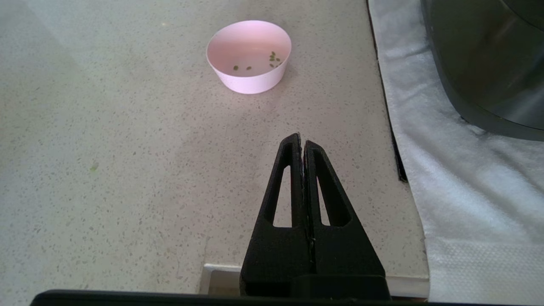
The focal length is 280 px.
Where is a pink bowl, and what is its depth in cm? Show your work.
Position in the image: (248, 55)
Edge pixels: (208, 43), (285, 67)
Apparent size = sqrt((285 - 208)^2 + (67 - 43)^2) = 81 px
Physical size: about 12.2 cm
Distance = focal length * physical size / apparent size = 280 * 12.2 / 81 = 42.2 cm
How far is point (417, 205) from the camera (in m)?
0.316
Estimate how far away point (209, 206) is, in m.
0.328
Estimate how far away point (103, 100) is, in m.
0.421
